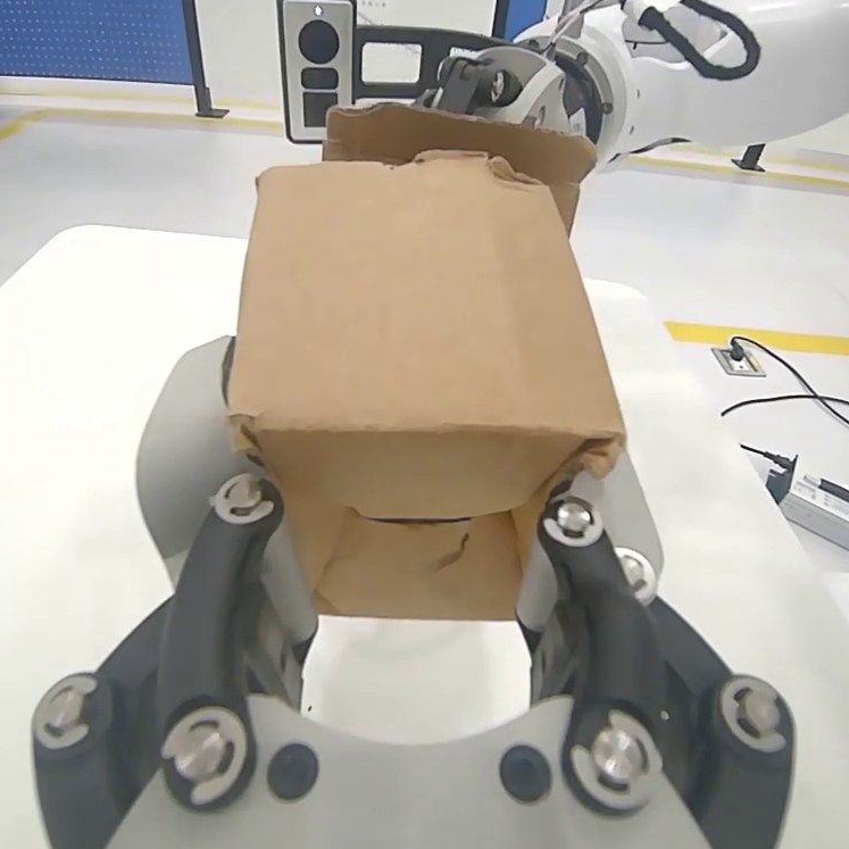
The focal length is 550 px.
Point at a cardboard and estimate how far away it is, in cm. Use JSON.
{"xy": [421, 377], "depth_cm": 9.8}
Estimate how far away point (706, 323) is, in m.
1.722
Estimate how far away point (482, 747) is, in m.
0.061
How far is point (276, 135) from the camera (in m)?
2.577
